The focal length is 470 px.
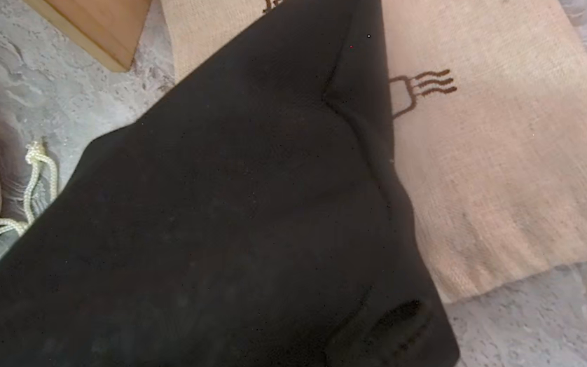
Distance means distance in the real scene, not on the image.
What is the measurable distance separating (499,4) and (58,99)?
27.4 cm

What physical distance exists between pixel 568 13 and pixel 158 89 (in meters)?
0.231

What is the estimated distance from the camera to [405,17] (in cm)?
25.1

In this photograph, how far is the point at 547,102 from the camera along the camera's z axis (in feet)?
0.692

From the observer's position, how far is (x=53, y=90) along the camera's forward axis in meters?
0.317

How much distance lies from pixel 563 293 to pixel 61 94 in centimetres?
30.5

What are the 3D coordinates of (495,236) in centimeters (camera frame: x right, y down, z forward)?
(8.9, 2.1, 20.4)

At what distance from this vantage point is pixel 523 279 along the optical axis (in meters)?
0.197

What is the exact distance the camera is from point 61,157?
11.71 inches

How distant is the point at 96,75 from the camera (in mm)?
310

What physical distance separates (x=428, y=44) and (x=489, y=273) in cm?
11.2

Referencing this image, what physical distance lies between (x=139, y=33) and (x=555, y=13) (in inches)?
9.64

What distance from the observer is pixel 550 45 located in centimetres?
21.6

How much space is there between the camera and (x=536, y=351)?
189 millimetres

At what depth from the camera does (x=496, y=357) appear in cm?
19.3

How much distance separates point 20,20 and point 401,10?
10.95 inches

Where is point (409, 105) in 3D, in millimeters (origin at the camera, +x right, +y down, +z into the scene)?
(59, -38, 234)

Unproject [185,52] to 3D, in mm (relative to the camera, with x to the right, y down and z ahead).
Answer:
(-65, -75, 287)
